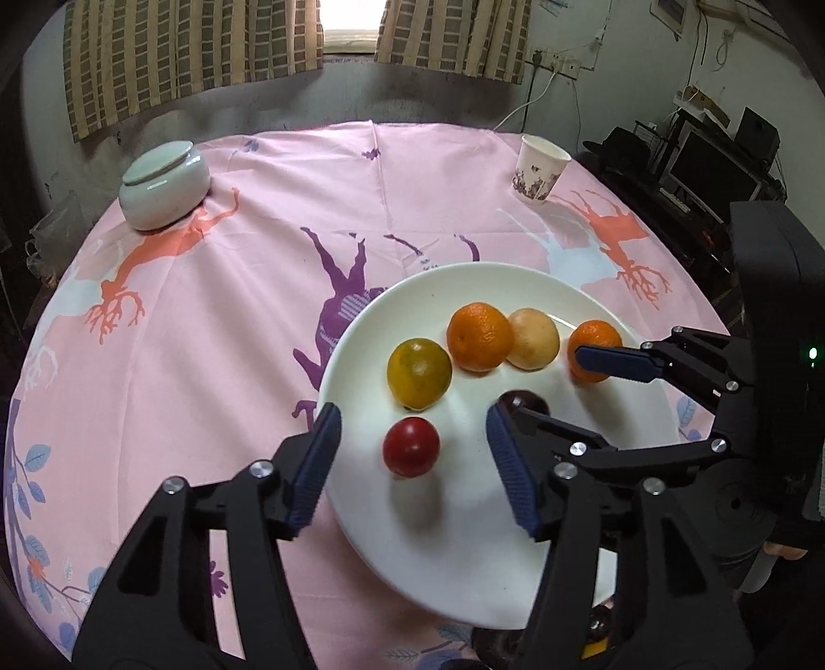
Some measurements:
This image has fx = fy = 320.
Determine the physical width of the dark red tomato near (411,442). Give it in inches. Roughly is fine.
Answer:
Best guess: 1 in.
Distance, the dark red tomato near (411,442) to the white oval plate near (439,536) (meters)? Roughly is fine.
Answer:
Around 0.06 m, point to point.
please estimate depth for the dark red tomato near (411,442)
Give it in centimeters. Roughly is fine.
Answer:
It's 15 cm away.
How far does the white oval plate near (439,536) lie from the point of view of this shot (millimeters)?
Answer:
Somewhere near 148 mm.
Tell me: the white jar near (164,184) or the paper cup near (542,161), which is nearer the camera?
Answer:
Should be the white jar.
